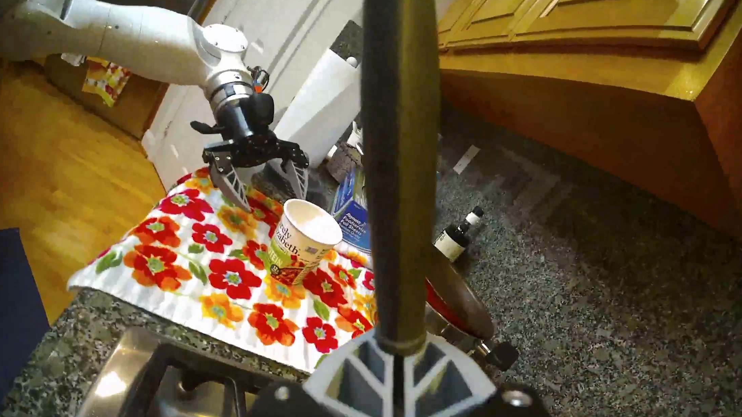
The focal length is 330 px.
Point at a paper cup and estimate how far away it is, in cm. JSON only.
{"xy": [297, 233], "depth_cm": 41.4}
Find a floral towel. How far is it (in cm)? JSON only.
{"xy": [191, 263], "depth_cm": 36.5}
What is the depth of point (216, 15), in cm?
170.9
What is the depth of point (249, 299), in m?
0.387
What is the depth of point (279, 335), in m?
0.371
